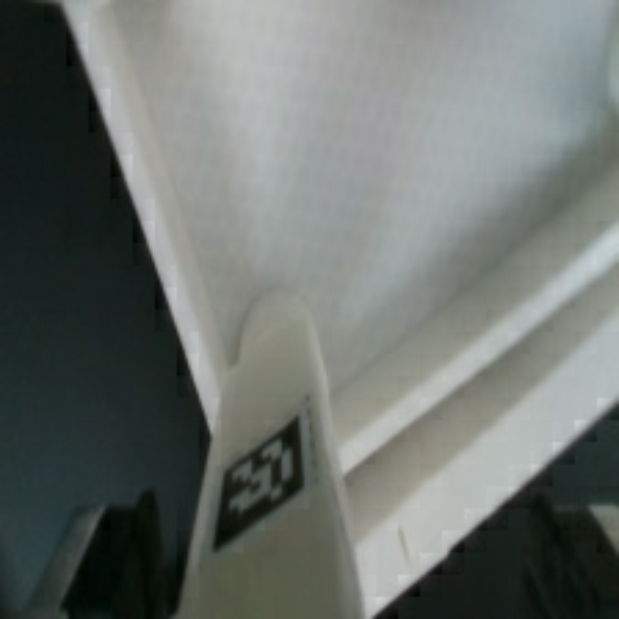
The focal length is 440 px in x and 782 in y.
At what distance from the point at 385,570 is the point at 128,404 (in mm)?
111

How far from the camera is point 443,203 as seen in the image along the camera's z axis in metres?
0.178

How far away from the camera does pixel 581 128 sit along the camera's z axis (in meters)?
0.180

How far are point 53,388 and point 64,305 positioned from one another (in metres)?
0.021

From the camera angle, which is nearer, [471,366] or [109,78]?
[109,78]

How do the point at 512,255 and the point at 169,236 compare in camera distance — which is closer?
the point at 169,236

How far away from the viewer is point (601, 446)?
8.37 inches

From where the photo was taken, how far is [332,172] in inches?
6.73

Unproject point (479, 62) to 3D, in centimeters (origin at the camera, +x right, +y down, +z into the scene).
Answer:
(6.4, -5.3, 17.0)

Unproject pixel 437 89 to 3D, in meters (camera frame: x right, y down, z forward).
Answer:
(0.048, -0.047, 0.170)

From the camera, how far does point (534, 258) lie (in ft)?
0.588

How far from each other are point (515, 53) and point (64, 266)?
0.180 metres

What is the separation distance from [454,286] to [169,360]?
0.120 meters

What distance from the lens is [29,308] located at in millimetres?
168

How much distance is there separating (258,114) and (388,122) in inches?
1.98

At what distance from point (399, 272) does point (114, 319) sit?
0.115 meters

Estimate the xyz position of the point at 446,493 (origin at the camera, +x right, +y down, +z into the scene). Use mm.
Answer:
(51, 41, 169)

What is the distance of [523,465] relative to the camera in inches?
6.73

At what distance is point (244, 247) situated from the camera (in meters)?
0.172

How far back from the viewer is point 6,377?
17.2 centimetres

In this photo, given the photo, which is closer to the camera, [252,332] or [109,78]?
[109,78]
